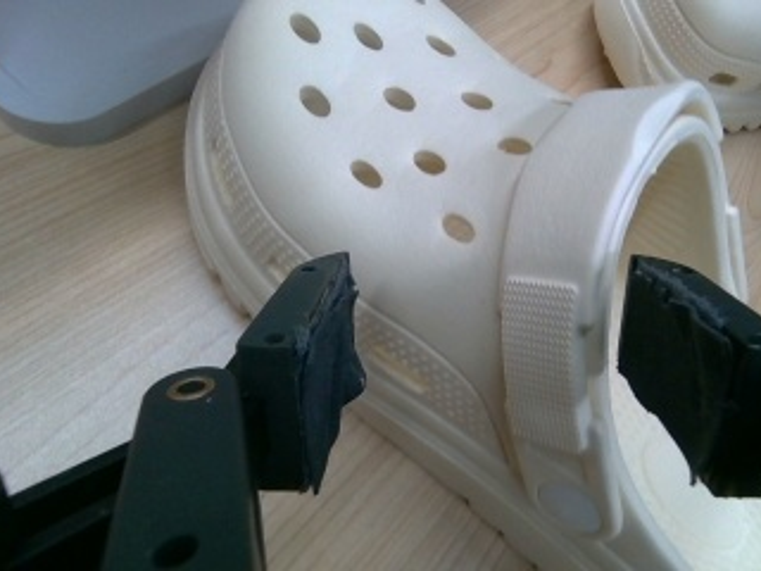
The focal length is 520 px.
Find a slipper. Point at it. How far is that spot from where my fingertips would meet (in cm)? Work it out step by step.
Where the fingertips would meet: at (483, 294), depth: about 11.2 cm
Slipper: at (384, 148), depth: about 13.2 cm
Forward = object depth - fingertip depth = 13.2 - 11.2 = 2.0 cm
Right of the fingertips: about -2.4 cm
Down from the fingertips: about -3.7 cm
Total distance = sqrt(forward^2 + right^2 + down^2) = sqrt(2.0^2 + (-2.4)^2 + (-3.7)^2) = 4.8 cm
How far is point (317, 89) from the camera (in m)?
0.135
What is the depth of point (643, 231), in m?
0.158
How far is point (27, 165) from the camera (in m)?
0.165
